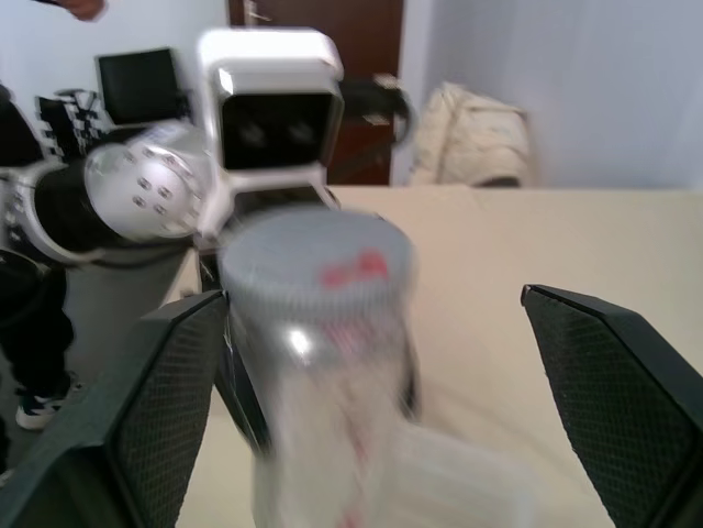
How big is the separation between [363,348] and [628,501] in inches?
2.18

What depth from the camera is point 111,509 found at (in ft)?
0.187

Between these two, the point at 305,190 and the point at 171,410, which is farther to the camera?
the point at 305,190

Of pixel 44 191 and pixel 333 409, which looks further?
pixel 44 191

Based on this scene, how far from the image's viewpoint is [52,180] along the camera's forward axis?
264 millimetres

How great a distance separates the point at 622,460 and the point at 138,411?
75 millimetres

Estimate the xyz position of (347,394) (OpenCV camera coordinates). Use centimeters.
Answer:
(0.1, 3.3, 10.4)

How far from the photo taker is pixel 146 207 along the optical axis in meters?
0.250

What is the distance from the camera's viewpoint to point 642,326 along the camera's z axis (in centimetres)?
7.2

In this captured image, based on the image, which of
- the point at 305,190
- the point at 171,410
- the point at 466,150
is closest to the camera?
the point at 171,410

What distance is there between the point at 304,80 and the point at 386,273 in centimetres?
8.2

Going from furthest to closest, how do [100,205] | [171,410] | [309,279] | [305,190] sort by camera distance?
[100,205], [305,190], [309,279], [171,410]

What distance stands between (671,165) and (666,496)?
948 mm

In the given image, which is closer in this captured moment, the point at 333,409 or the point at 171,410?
the point at 171,410

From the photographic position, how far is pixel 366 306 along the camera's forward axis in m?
0.097

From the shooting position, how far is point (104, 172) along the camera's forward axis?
0.250 m

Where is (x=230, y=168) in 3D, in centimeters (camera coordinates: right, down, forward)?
(-4.4, -3.5, 16.9)

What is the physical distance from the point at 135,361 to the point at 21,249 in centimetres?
28.4

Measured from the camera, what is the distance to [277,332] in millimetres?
98

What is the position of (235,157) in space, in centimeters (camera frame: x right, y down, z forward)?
(-4.1, -3.8, 16.4)

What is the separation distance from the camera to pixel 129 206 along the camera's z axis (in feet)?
0.823

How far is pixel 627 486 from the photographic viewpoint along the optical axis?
0.219 feet

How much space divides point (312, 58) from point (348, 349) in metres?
0.105
